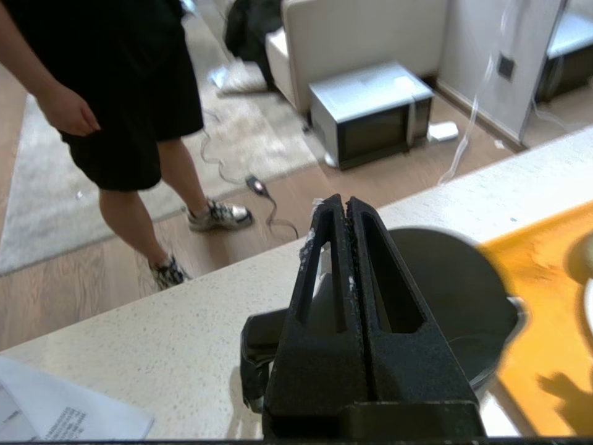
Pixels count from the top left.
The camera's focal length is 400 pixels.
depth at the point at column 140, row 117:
106.1 centimeters
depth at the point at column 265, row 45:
212.2 centimeters
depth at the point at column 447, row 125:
196.2 centimeters
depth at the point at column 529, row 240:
48.1 centimeters
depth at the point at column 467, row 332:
21.3 centimeters
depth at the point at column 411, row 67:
202.6 centimeters
